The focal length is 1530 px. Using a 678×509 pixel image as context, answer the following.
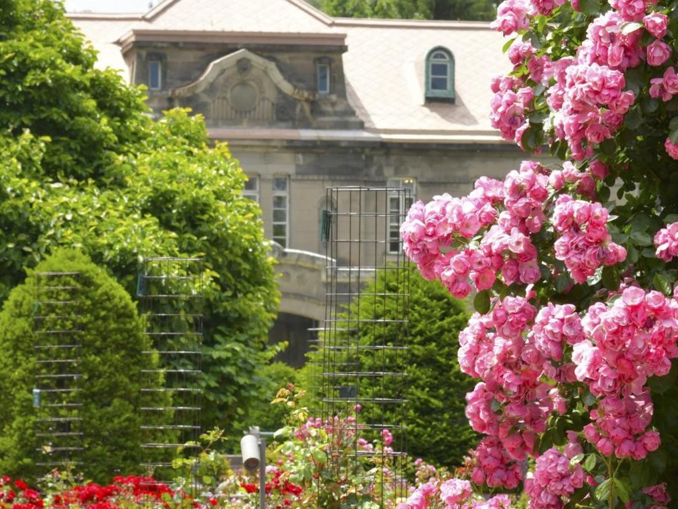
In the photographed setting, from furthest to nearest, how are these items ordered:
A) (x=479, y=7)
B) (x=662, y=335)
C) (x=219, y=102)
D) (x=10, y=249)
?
(x=479, y=7)
(x=219, y=102)
(x=10, y=249)
(x=662, y=335)

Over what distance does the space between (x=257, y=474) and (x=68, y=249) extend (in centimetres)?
1122

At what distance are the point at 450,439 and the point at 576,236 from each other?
665 inches

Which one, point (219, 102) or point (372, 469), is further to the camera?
point (219, 102)

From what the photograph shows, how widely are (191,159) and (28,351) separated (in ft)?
31.6

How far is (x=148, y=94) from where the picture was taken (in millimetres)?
41654

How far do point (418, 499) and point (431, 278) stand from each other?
3.04ft

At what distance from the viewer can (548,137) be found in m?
5.51

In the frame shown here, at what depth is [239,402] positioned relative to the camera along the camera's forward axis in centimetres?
2380

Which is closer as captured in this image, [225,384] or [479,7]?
[225,384]

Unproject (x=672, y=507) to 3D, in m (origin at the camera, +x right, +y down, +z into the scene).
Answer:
(1.08, 0.82, 4.93)

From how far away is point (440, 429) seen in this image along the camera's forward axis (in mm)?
21521

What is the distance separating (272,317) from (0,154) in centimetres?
534

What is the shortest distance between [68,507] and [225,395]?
10930mm

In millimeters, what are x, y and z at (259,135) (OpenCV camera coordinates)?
(-2212, -3298, 42495)

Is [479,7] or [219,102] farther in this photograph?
[479,7]

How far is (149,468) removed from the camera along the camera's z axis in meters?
15.6

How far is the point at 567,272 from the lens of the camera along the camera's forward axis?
4.98m

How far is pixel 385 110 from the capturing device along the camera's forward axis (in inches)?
1739

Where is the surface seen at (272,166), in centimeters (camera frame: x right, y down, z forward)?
(-186, -245, 4288)

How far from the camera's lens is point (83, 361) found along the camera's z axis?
53.8 ft

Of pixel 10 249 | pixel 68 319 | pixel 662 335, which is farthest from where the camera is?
pixel 10 249

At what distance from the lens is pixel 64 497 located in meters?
12.6
